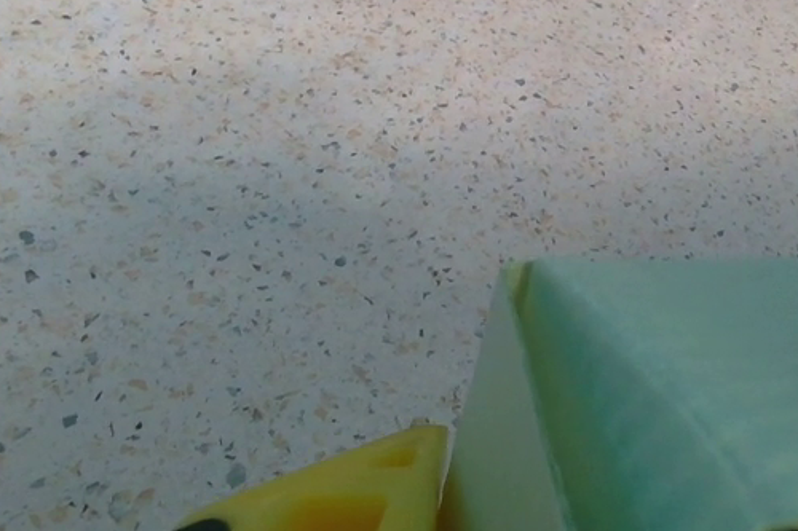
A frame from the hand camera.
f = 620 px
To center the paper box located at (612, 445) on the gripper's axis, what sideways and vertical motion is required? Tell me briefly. 1.2 cm right and 2.4 cm up, roughly.
